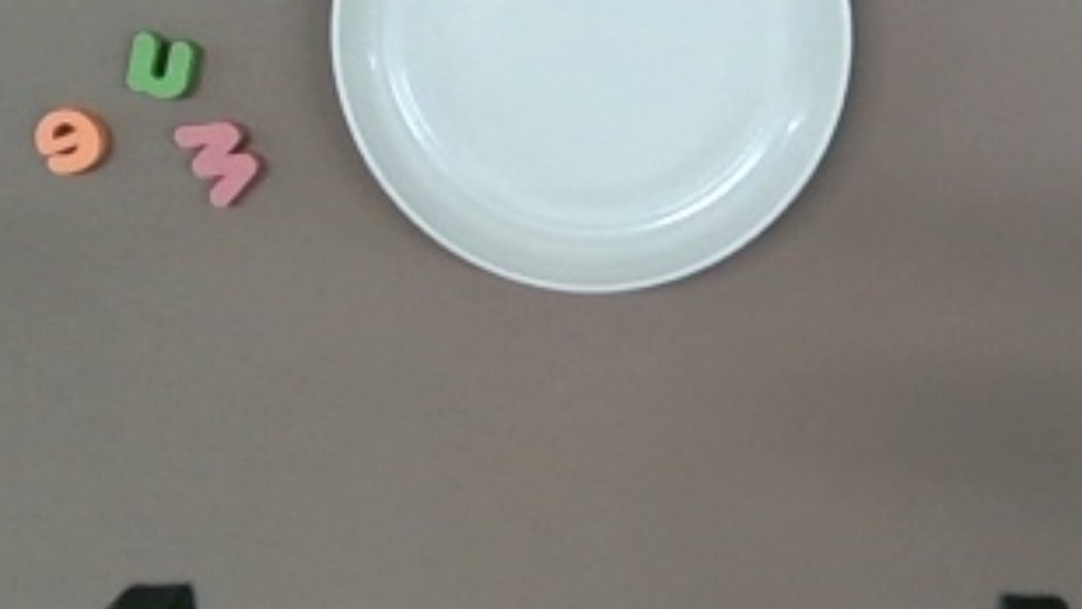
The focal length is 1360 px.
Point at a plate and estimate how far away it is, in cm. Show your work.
Location: (593, 12)
Edges: (334, 35), (849, 35)
Size in the image = 849 - 334 = 515 px
Physical size ~ 19.6 cm
Depth = focal length * physical size / size in the image = 1360 * 19.6 / 515 = 51.8 cm
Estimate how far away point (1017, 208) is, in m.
0.557
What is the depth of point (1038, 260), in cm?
56.1
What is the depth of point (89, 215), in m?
0.552
